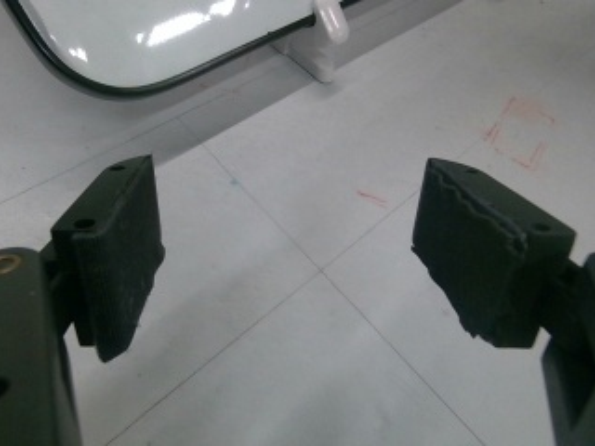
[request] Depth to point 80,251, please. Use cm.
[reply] 7.0
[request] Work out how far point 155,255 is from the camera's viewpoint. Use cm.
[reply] 10.1
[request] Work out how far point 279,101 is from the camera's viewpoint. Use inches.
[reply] 7.6
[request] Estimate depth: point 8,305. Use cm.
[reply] 5.9
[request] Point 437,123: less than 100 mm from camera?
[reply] Nope.
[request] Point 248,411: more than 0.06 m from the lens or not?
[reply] Yep.
